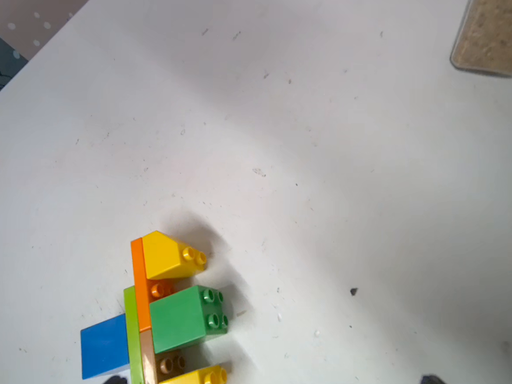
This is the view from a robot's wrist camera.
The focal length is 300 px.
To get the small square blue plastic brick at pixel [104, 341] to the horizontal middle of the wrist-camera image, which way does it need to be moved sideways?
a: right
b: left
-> a
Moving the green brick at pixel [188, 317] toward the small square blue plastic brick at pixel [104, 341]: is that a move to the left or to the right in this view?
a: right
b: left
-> b
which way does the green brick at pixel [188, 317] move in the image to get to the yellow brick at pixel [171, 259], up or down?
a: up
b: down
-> a
